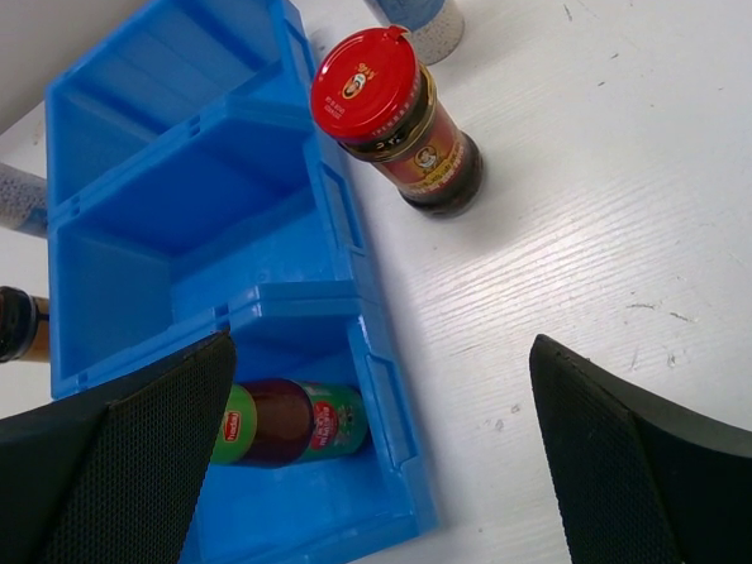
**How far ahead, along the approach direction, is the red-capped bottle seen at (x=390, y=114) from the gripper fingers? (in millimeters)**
153 millimetres

